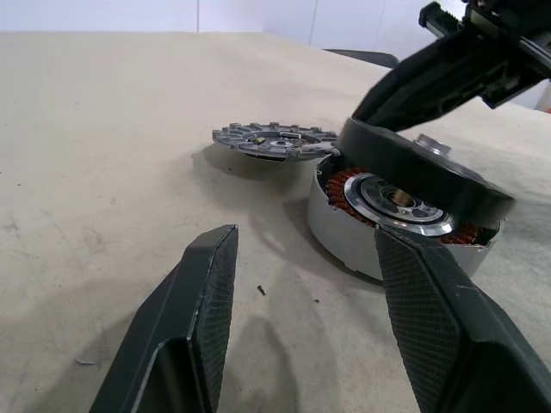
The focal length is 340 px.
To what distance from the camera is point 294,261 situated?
167 millimetres

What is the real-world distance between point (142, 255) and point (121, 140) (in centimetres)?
13.2

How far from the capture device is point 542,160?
0.349 meters

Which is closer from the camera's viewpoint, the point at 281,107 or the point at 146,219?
the point at 146,219

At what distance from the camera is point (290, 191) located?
0.223m

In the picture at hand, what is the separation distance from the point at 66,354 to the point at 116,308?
23mm

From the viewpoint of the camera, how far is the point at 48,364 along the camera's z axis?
0.112 meters

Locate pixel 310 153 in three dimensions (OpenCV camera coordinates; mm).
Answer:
(22, -33, 205)

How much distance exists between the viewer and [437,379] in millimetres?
66

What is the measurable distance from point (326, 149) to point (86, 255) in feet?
0.467

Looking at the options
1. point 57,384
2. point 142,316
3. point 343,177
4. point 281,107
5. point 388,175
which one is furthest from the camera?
point 281,107

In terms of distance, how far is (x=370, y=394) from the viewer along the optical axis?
0.377ft

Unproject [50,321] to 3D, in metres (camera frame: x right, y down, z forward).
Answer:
(-0.083, 0.042, 0.125)

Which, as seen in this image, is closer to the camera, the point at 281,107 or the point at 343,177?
the point at 343,177

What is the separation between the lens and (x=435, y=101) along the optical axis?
16.9cm

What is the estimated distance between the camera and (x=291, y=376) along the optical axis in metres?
0.117

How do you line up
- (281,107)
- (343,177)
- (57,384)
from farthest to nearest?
(281,107), (343,177), (57,384)

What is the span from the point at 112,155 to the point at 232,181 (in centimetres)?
8.8

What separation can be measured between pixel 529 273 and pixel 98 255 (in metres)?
0.227

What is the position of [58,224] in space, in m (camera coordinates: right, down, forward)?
(-0.109, 0.008, 0.170)

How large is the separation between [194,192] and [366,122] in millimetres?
108

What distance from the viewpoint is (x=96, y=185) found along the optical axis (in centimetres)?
20.2
